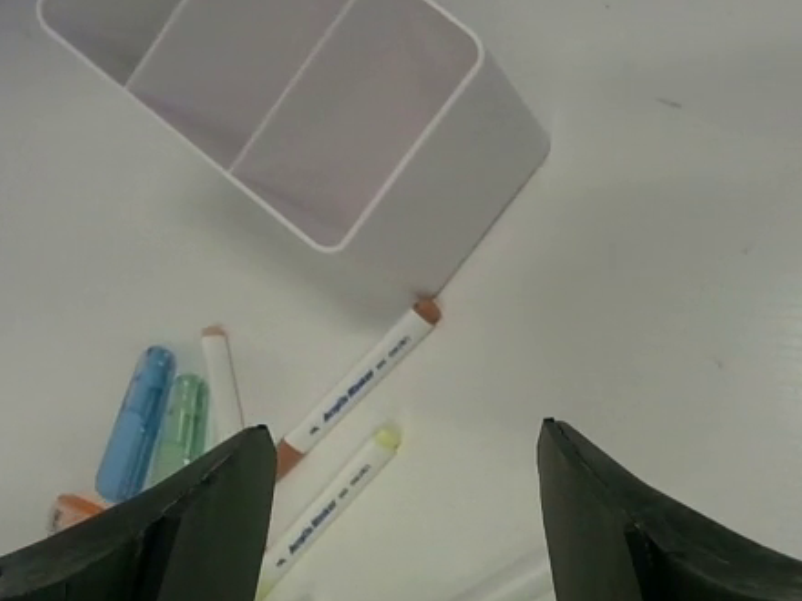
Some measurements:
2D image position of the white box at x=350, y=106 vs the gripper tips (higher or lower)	Higher
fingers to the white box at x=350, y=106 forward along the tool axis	6.7 inches
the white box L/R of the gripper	Left
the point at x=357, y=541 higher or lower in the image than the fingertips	Lower
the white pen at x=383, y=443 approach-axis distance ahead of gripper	3.3 inches
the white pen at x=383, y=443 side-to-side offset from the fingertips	0.6 inches left
